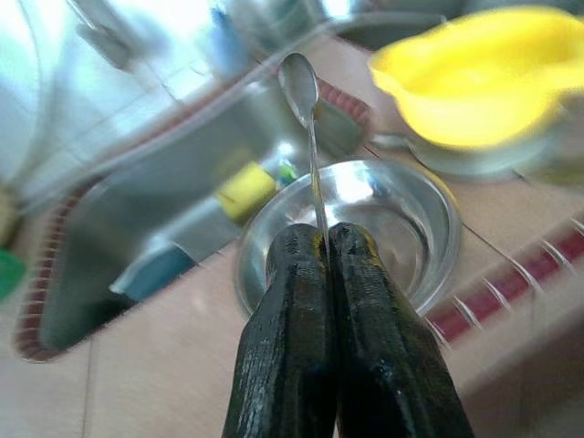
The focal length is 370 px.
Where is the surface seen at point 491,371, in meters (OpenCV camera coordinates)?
(0.129, 0.100, 0.237)

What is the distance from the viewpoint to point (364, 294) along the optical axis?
0.221ft

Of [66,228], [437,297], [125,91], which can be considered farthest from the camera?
[125,91]

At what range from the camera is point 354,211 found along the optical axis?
269 millimetres

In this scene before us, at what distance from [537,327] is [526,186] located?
0.292ft

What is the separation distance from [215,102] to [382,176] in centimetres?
39.4

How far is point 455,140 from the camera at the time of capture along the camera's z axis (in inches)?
9.28

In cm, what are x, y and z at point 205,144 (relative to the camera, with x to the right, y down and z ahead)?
(-14.4, -11.9, 59.6)

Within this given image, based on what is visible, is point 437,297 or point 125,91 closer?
point 437,297

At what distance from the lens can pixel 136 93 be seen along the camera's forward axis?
1.977ft

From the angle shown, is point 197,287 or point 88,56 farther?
point 88,56

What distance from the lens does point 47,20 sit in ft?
1.670

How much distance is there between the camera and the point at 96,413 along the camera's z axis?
253mm

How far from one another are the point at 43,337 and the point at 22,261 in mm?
152

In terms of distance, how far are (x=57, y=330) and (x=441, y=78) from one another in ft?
1.462

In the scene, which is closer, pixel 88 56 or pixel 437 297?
pixel 437 297

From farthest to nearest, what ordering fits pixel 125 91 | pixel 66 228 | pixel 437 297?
pixel 125 91, pixel 66 228, pixel 437 297

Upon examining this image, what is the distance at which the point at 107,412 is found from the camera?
9.83 inches

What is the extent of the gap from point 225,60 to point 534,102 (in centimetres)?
46.6

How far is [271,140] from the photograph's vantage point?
24.86 inches

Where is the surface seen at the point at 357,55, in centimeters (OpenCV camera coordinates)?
(8.1, -21.0, 47.2)

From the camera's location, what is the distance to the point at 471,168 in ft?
0.814

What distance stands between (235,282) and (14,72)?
51.8 centimetres
